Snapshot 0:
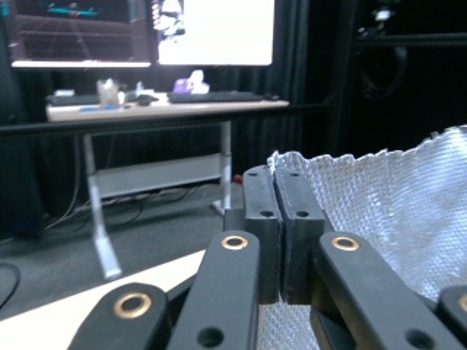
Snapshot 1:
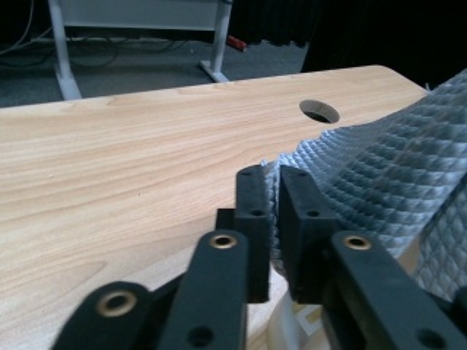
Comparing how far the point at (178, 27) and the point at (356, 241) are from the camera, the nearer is the point at (356, 241).
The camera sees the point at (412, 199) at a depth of 9 centimeters.
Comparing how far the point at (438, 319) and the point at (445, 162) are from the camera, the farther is the point at (445, 162).
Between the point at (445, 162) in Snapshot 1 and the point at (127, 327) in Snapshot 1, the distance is 8 centimeters.
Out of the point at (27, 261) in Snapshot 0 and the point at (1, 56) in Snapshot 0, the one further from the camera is the point at (27, 261) in Snapshot 0.
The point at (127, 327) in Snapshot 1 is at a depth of 5 centimeters.
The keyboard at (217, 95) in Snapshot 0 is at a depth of 149 centimeters.
